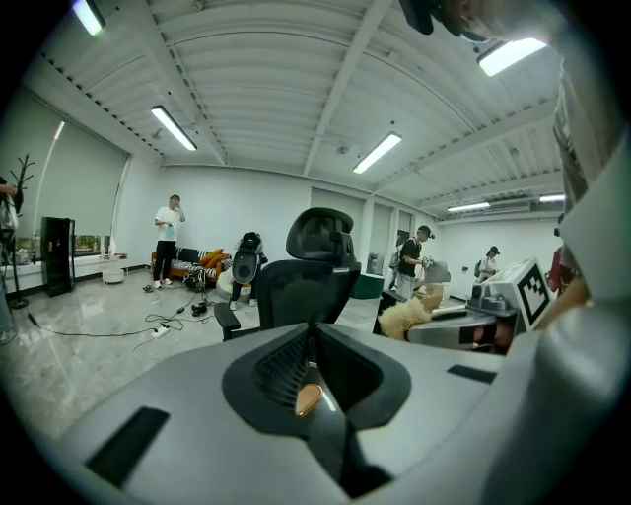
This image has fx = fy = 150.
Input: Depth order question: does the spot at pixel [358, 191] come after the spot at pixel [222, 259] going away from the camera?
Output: yes
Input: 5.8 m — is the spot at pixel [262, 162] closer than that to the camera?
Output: yes
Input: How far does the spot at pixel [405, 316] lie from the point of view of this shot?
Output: roughly 0.15 m
